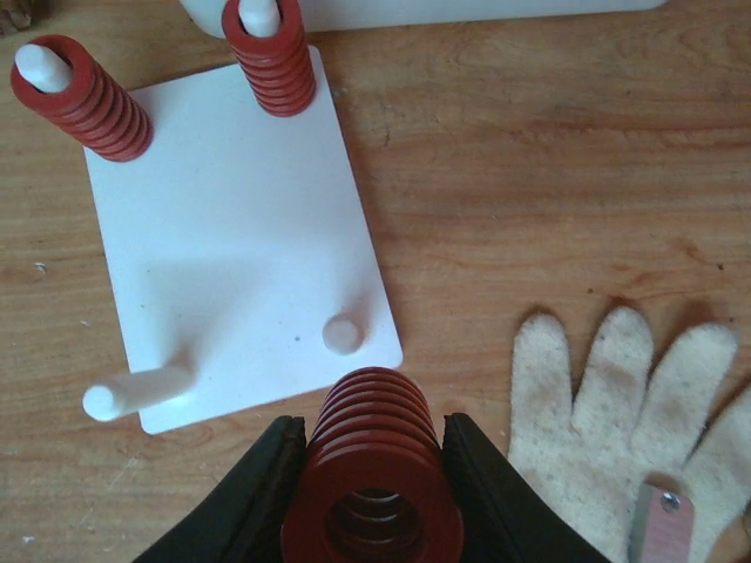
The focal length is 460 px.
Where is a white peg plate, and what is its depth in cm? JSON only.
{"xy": [236, 246], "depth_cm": 20.9}
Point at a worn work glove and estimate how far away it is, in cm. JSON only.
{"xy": [622, 435], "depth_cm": 20.5}
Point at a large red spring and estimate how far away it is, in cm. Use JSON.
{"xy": [373, 481], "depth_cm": 7.4}
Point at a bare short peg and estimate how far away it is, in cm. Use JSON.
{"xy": [342, 334], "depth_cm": 14.7}
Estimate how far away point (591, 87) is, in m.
0.234
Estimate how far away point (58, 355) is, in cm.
21.8
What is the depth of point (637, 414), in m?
0.208
